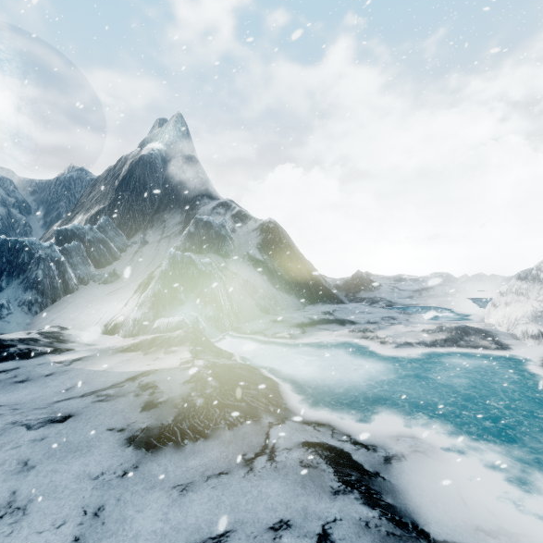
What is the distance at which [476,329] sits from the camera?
15.4 meters

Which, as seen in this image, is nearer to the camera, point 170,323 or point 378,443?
point 378,443

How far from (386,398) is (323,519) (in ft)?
19.7

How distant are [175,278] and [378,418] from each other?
1818 cm

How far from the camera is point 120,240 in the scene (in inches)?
1457

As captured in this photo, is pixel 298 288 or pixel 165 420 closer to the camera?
pixel 165 420

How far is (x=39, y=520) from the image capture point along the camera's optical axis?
14.7 feet

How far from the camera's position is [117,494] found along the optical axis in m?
5.04

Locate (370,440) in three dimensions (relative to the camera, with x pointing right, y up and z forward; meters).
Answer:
(2.24, -3.83, 6.59)

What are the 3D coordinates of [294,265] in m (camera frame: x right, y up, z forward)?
(2.64, 0.71, 33.56)

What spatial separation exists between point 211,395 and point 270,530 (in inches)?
161

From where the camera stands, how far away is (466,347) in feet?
45.7

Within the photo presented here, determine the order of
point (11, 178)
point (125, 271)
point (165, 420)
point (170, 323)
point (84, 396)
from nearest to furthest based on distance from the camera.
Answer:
point (165, 420) < point (84, 396) < point (170, 323) < point (125, 271) < point (11, 178)

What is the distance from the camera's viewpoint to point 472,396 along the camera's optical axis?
927 centimetres

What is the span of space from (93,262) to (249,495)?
109 feet

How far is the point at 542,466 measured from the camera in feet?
19.3

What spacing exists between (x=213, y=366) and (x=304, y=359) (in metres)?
5.60

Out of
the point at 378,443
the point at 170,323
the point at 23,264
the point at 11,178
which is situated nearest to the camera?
the point at 378,443

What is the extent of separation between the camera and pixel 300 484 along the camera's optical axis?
16.2ft

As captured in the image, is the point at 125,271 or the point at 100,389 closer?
the point at 100,389

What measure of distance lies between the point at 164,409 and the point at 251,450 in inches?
103

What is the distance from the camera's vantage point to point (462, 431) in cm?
725

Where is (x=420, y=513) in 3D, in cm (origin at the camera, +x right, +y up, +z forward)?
(234, -380, 455)
